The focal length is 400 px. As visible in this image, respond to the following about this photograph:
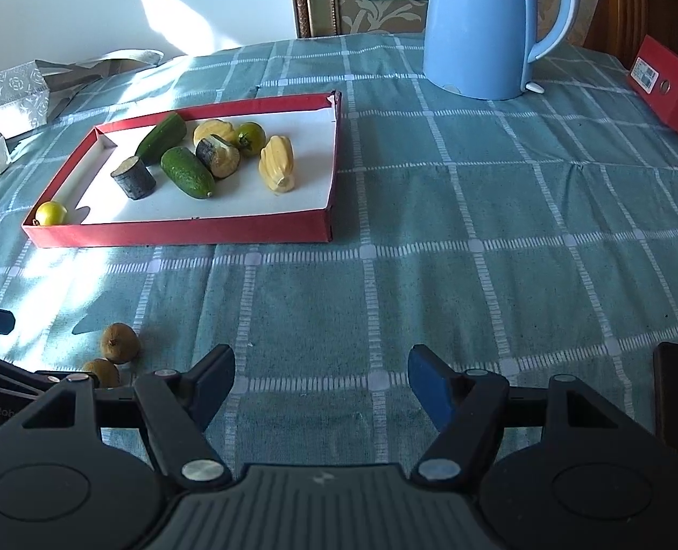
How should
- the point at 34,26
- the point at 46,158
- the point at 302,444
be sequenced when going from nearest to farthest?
1. the point at 302,444
2. the point at 46,158
3. the point at 34,26

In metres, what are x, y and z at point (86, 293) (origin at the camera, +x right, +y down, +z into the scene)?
(-0.219, 0.019, 0.301)

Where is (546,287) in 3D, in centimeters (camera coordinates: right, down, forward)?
(16.1, 1.1, 28.3)

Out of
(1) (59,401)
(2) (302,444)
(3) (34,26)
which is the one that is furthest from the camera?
(3) (34,26)

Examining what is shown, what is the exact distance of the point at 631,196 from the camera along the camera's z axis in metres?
0.338

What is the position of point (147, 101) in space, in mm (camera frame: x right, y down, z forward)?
(-284, -256, 511)

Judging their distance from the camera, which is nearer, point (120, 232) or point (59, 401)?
point (59, 401)

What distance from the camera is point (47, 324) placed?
0.920 ft

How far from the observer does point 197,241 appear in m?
0.318

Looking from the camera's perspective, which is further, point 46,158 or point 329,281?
point 46,158

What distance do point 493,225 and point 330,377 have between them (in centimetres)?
18.8

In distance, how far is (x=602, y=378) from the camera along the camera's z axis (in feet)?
0.762

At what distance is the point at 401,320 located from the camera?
275mm

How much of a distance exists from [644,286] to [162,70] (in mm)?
747

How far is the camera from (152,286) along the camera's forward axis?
12.01 inches

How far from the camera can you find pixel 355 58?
1.788 ft

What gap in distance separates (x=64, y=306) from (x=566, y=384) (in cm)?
36.1

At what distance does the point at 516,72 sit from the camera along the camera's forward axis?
17.04 inches

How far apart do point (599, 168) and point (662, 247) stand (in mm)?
115

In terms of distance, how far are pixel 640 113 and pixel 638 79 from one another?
7.1cm

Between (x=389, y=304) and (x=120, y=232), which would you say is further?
(x=120, y=232)

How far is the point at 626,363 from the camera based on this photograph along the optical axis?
0.236 meters

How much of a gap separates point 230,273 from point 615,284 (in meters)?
0.316
